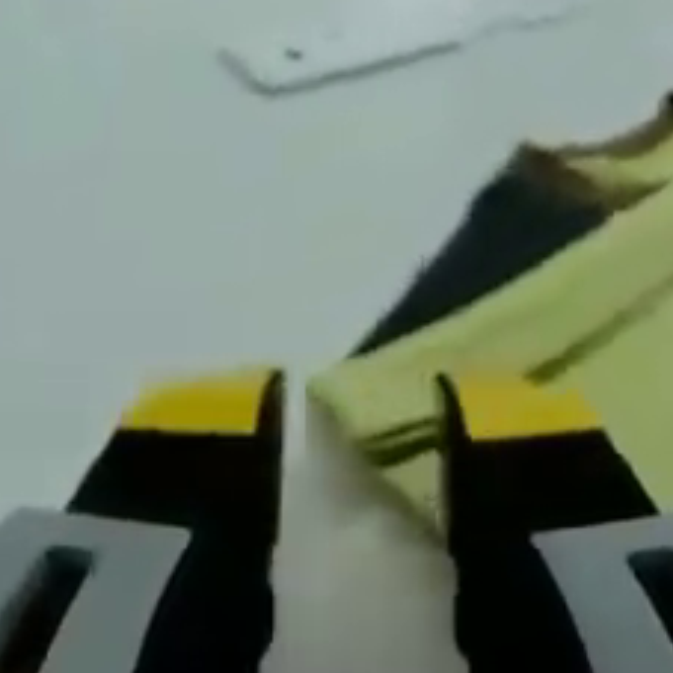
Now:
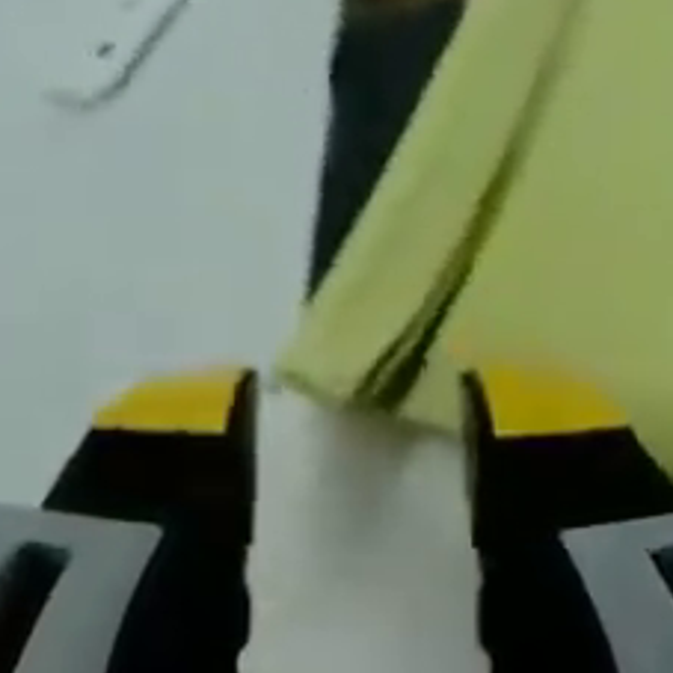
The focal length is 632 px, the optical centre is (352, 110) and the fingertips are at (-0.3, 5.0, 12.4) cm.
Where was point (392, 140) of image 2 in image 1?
[496, 282]
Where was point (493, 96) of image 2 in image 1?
[592, 297]
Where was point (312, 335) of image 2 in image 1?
[350, 378]
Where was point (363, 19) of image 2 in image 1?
[523, 177]
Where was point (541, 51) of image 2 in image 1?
[646, 287]
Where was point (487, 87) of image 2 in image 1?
[592, 288]
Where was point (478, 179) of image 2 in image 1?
[549, 348]
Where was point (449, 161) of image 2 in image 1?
[536, 321]
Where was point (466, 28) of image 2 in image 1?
[599, 237]
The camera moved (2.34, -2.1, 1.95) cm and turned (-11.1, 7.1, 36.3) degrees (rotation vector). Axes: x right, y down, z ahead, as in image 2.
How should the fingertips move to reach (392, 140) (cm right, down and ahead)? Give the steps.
In image 1: (496, 282)
Lens distortion: small
Corrected for the turn = (496, 282) rotated by (11.1, -7.1, -36.3) degrees = (452, 72)
Shift in y = 72 - 140 = -68 px
Pixels from centre = 72 - 110 = -38 px
Depth = (focal length * move down - pixels from centre * move ahead) / shift = (632 * (-2.1) - (-38) * 1.95) / (-68) = (-1327.2 - (-74.1)) / (-68) = -1253.1 / (-68) = 18.4 cm
Right of the camera = (x - centre x) * depth / focal length = (392 - 352) * 18.4 / 632 = 1.2 cm
Down from the camera = (y - centre y) * depth / focal length = (140 - 110) * 18.4 / 632 = 0.9 cm
From the fingertips = (right, down, depth) - fingertips = (1.2, 0.9, 18.4) - (-0.3, 5.0, 12.4) = (1.5, -4.1, 6.0) cm
Between the fingers? no
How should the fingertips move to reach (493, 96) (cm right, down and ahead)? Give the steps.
In image 1: (592, 297)
Lens distortion: large, but it has little effect on this depth
Corrected for the turn = (592, 297) rotated by (11.1, -7.1, -36.3) degrees = (531, 29)
Shift in y = 29 - 96 = -67 px
Pixels from centre = 29 - 110 = -81 px
Depth = (focal length * move down - pixels from centre * move ahead) / shift = (632 * (-2.1) - (-81) * 1.95) / (-67) = (-1327.2 - (-157.95)) / (-67) = -1169.25 / (-67) = 17.5 cm
Right of the camera = (x - centre x) * depth / focal length = (493 - 352) * 17.5 / 632 = 3.9 cm
Down from the camera = (y - centre y) * depth / focal length = (96 - 110) * 17.5 / 632 = -0.4 cm
From the fingertips = (right, down, depth) - fingertips = (3.9, -0.4, 17.5) - (-0.3, 5.0, 12.4) = (4.2, -5.4, 5.1) cm
Between the fingers? no
